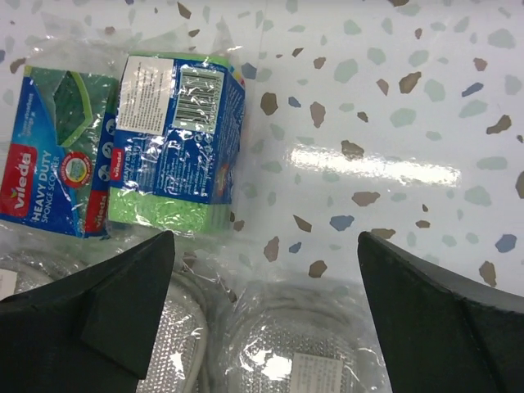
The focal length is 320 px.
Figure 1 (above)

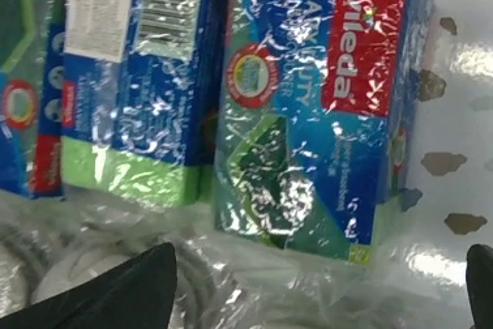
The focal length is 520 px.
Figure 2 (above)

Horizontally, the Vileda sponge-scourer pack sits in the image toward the right.
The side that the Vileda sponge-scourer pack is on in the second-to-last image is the left.
